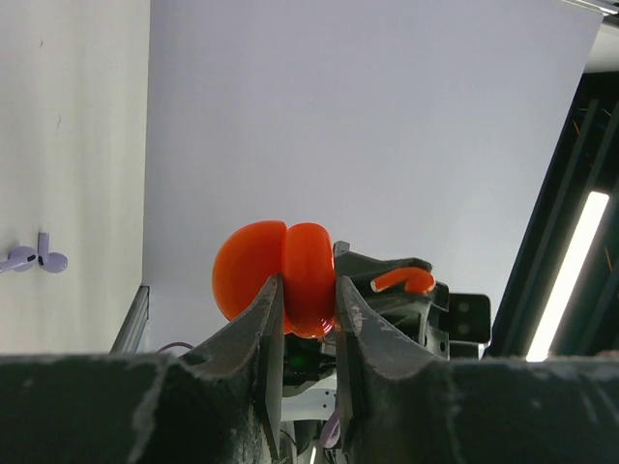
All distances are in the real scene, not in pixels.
I want to know how far pixel <342, 17> is from pixel <317, 277>.
=> Approx. 71 centimetres
Estimate the distance that separates pixel <240, 25> and pixel <545, 215>.
=> Approx. 224 centimetres
Which one's further back, pixel <47, 286> or pixel <141, 83>?
=> Pixel <141, 83>
What's the depth to pixel <342, 17>?
=> Approx. 71 centimetres
From the camera's point of view, is pixel <590, 127> or pixel <240, 25> farther away?
=> Pixel <590, 127>
